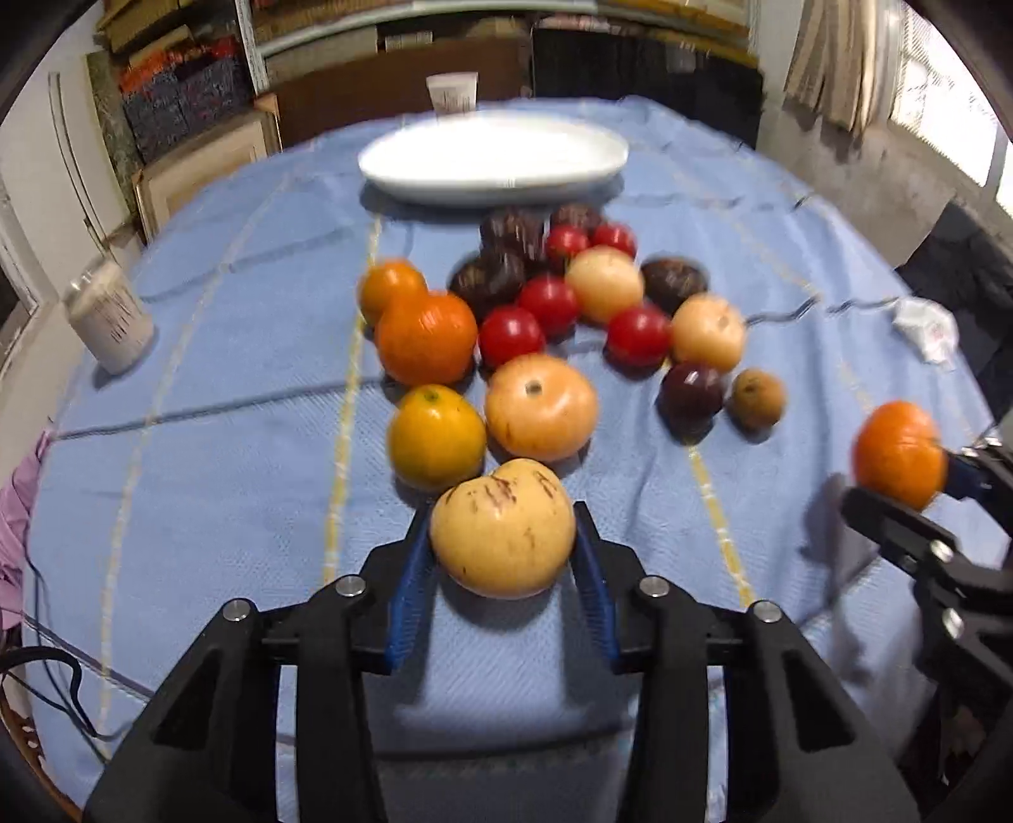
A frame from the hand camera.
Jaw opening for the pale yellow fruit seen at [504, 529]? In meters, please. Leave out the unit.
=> 0.04
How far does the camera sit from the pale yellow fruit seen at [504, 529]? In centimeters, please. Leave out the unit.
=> 9
